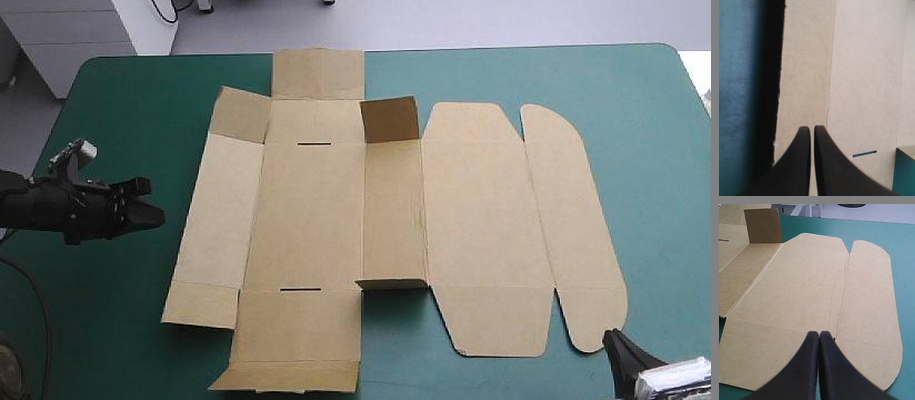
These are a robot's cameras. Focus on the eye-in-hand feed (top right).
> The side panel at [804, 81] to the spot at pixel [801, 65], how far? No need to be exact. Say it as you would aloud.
twenty millimetres
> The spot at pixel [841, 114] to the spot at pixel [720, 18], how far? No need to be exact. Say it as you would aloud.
one hundred ninety-four millimetres
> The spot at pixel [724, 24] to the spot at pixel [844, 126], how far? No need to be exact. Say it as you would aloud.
two hundred two millimetres
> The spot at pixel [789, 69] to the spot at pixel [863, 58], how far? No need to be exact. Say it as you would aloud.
one hundred thirty-five millimetres
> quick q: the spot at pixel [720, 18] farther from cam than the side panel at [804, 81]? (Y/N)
N
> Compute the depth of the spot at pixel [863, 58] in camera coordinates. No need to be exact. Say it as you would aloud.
three hundred eighteen millimetres
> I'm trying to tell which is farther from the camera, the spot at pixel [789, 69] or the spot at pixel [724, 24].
the spot at pixel [789, 69]
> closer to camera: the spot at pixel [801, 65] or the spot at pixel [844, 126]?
the spot at pixel [801, 65]
